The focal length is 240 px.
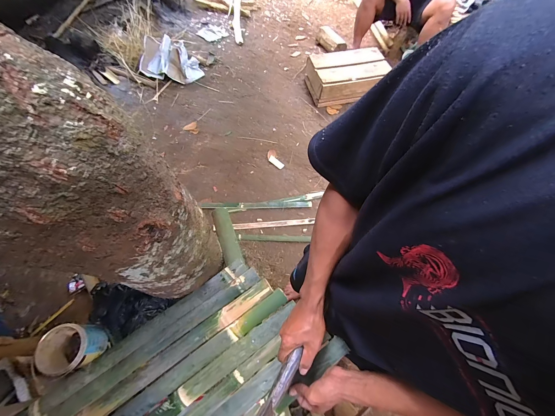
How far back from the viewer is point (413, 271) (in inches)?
9.60

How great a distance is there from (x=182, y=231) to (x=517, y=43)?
426 millimetres

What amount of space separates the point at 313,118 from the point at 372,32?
3.581ft

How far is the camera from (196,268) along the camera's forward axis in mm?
527

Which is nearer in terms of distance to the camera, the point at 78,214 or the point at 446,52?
the point at 446,52

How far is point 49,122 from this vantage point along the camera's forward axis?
20.4cm

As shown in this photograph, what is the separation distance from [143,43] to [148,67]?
0.583 feet

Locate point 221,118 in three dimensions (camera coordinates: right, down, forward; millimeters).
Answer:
(-425, -679, 1827)

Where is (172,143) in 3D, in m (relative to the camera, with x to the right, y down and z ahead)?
(-0.748, -0.461, 1.722)

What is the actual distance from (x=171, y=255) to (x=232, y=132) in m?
1.506

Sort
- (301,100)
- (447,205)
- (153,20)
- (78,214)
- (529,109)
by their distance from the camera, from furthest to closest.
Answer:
(153,20), (301,100), (78,214), (447,205), (529,109)

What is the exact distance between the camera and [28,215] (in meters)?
0.214

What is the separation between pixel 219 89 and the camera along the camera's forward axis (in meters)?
1.923

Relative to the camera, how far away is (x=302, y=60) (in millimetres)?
2073

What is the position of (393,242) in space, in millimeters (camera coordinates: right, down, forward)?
(117, 35, 244)

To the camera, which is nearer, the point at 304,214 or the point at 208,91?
the point at 304,214

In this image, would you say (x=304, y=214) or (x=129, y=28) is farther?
(x=129, y=28)

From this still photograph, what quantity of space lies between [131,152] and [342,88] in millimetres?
1725

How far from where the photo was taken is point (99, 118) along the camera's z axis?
0.234 meters

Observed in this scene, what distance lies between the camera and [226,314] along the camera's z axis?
584 millimetres

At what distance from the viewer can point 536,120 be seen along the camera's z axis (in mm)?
134

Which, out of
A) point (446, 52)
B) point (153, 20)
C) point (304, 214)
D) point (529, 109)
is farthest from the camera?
point (153, 20)

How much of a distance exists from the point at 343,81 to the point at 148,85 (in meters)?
1.506
